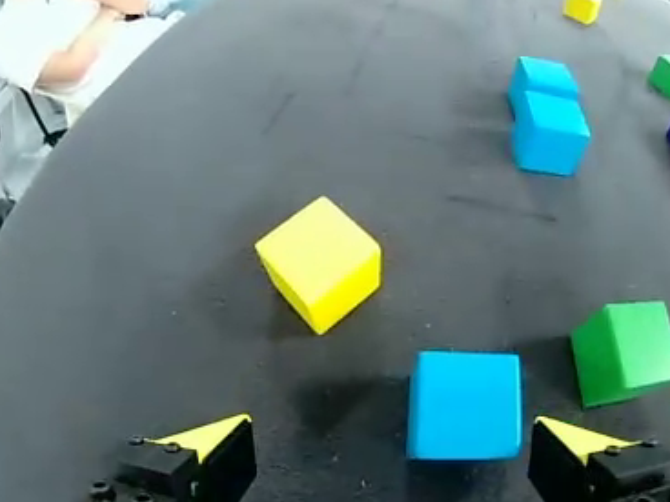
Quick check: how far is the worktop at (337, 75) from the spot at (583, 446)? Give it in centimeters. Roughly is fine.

Approximately 23 cm.

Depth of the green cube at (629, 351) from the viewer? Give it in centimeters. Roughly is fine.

Maybe 9 cm.

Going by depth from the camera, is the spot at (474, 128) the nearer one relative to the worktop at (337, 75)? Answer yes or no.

Yes.

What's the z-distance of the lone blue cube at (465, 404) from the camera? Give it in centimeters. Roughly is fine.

Roughly 9 cm.

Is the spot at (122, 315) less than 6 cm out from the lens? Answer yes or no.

No.

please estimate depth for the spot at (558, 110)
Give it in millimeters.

Approximately 154 mm.

